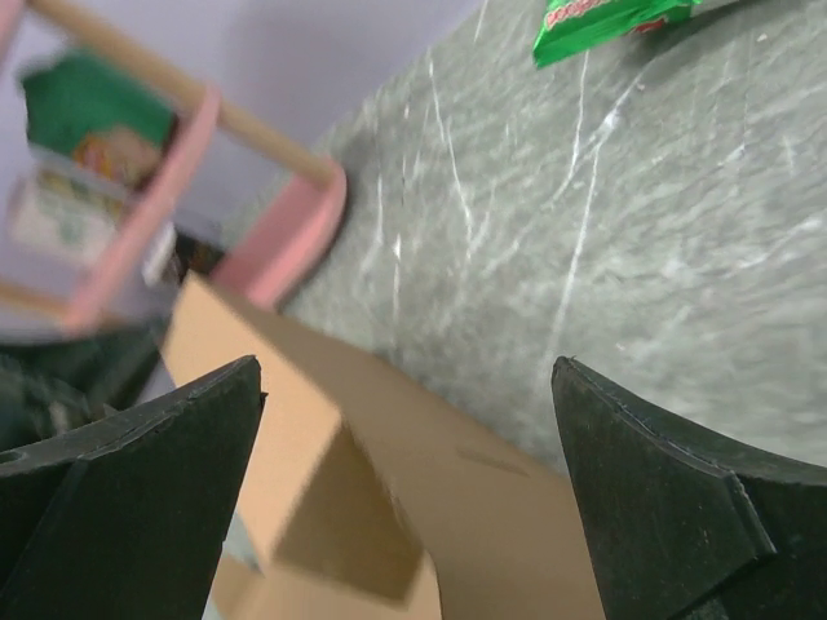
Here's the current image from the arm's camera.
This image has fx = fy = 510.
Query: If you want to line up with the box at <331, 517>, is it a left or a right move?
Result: Left.
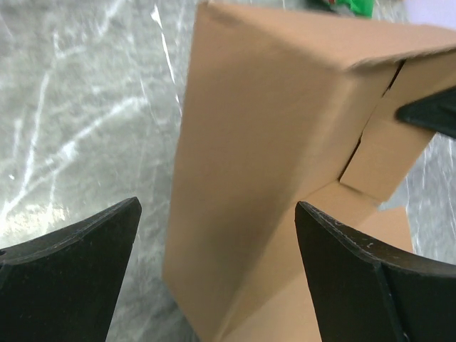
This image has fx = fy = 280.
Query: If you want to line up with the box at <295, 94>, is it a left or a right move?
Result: Right.
